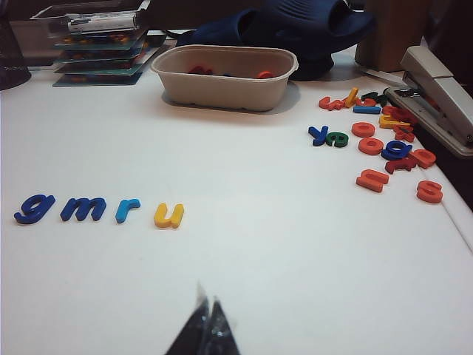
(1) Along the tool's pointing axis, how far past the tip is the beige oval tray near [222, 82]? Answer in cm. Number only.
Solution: 34.1
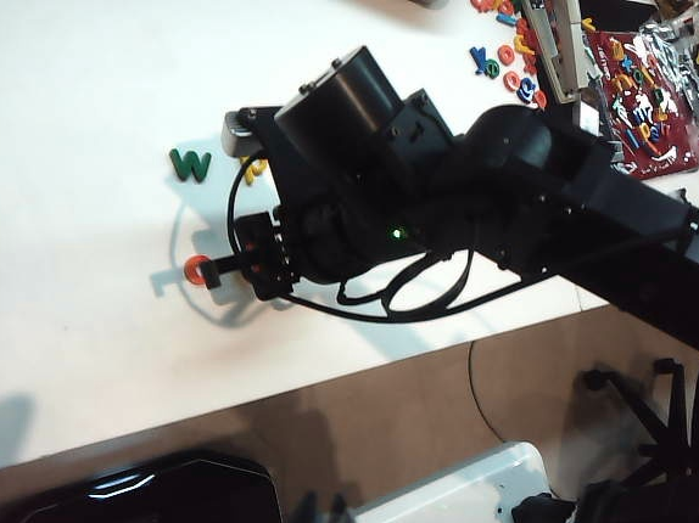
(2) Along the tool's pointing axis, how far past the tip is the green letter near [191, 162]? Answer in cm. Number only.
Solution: 38.2
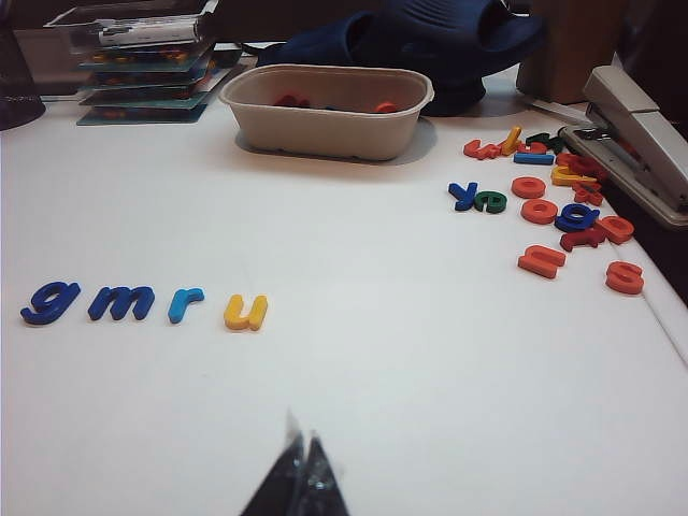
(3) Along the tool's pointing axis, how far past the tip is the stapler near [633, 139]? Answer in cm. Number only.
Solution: 30.0
